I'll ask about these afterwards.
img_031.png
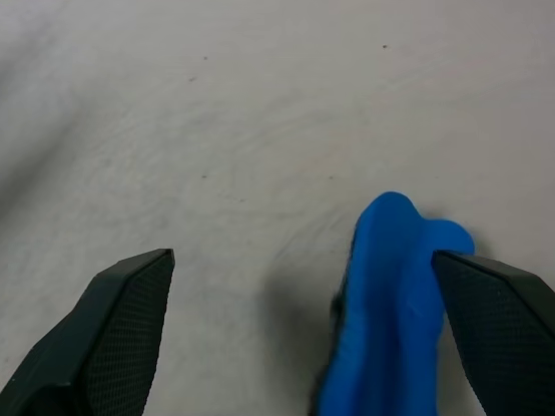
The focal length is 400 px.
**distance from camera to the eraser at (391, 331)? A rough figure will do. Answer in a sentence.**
Judging by eye, the eraser at (391, 331) is 4 inches from the camera.

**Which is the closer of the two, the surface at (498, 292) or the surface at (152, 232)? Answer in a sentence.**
The surface at (498, 292) and the surface at (152, 232) differ in depth, and the closer of them is the surface at (498, 292).

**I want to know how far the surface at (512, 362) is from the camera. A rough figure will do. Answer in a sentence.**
The camera sees the surface at (512, 362) at a depth of 3 inches.

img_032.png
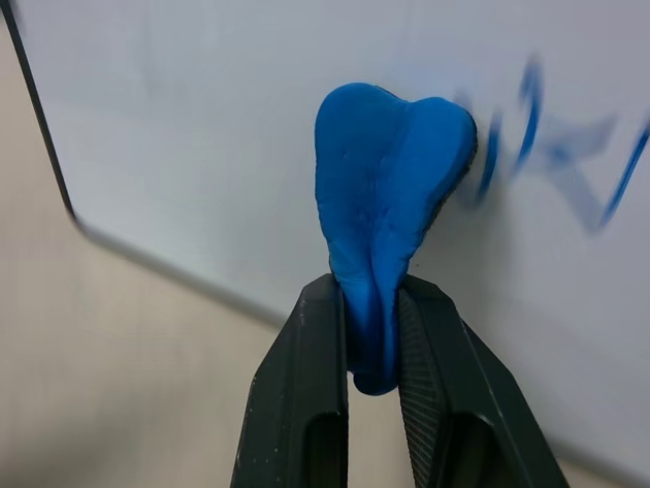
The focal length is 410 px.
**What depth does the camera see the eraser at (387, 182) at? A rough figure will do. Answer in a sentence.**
In this image, the depth of the eraser at (387, 182) is roughly 4 inches.

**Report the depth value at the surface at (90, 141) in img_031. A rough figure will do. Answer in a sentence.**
The surface at (90, 141) in img_031 has a depth from the camera of 7 inches.

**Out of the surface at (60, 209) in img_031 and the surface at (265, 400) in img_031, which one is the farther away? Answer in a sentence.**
Measured from the camera, the farther of the surface at (60, 209) in img_031 and the surface at (265, 400) in img_031 is the surface at (60, 209) in img_031.

